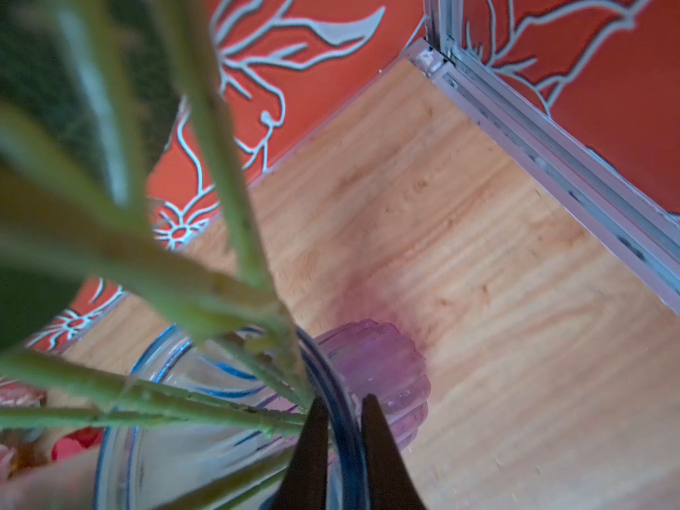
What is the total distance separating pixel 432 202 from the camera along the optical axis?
12.17 inches

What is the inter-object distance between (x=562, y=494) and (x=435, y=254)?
0.664 feet

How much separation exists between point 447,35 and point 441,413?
42.3cm

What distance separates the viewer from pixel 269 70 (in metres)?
0.321

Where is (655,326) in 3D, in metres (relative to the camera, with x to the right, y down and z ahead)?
(0.250, 0.053, 0.222)

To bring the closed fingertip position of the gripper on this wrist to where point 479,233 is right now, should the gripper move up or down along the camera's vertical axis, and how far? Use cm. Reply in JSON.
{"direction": "up", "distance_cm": 6.8}

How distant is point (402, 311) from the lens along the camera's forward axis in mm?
295

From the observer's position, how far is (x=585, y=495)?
217mm

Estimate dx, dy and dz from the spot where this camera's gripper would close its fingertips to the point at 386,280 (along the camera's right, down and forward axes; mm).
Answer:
(49, -22, 213)

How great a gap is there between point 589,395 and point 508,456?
3.13 inches

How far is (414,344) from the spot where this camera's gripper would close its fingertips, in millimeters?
204

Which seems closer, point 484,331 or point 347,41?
point 484,331

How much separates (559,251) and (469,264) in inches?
3.05

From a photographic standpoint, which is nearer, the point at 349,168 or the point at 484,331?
the point at 484,331

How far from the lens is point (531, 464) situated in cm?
23.2

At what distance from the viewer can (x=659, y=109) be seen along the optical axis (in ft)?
0.727

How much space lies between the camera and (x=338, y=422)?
8.5 cm

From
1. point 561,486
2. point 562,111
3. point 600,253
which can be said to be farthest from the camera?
point 562,111

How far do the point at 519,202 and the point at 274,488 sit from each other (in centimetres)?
29.4

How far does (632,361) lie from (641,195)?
16.3 cm

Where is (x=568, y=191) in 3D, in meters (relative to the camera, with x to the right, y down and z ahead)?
(0.235, -0.062, 0.287)

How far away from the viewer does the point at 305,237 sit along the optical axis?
35.8 cm

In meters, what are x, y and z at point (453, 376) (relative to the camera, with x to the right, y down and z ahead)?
(0.106, 0.105, 0.266)

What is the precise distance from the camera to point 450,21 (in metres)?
0.355

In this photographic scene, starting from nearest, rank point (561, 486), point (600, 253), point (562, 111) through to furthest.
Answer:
point (561, 486)
point (600, 253)
point (562, 111)

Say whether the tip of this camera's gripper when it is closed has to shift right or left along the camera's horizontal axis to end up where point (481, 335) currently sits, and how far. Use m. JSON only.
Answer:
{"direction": "right", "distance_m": 0.131}

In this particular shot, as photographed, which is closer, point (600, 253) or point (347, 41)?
point (600, 253)
